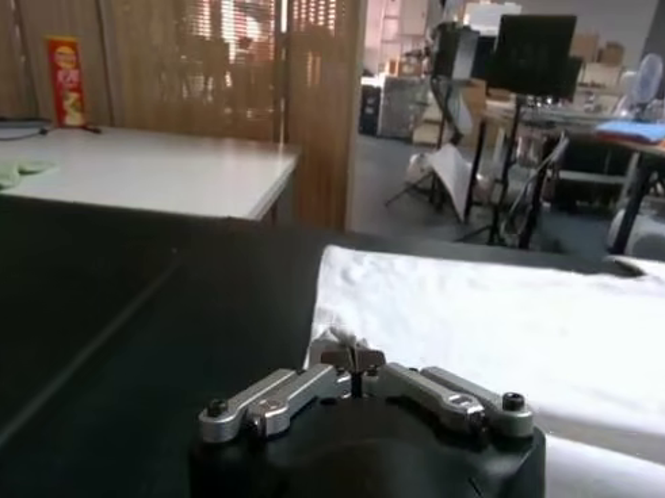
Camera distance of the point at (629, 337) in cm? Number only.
38.4
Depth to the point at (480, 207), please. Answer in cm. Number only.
346.1
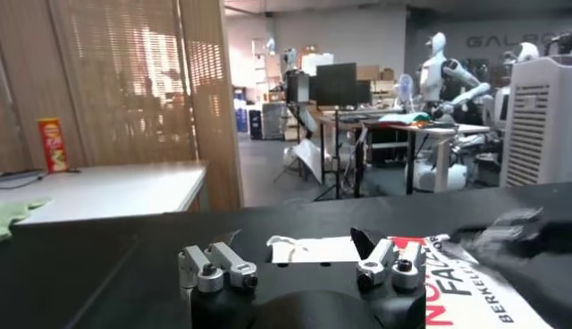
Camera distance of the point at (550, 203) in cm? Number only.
62.6
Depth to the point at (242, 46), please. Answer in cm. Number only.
622.3
